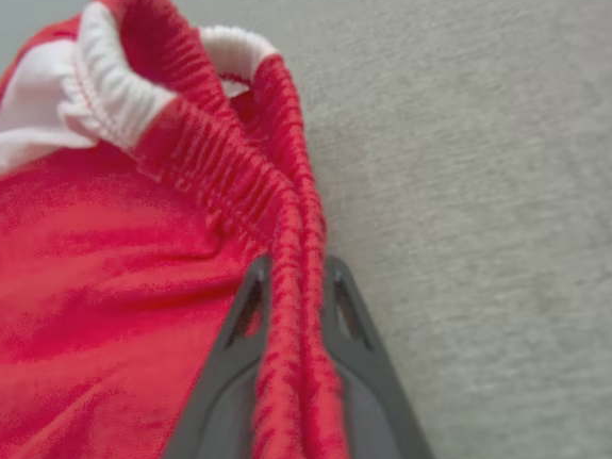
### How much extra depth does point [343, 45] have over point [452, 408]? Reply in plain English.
My estimate is 8.7 centimeters.

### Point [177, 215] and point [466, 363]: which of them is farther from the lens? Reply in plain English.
I'd go with point [177, 215].

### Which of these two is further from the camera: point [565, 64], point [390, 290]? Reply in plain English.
The farther one is point [565, 64].

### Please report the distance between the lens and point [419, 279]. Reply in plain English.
I'd estimate 11.0 centimeters.

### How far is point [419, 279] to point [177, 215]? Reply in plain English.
I'd say 6.0 centimeters.

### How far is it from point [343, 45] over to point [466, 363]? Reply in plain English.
Close to 12.2 centimeters.

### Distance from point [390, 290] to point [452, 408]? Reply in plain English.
I get 2.8 centimeters.

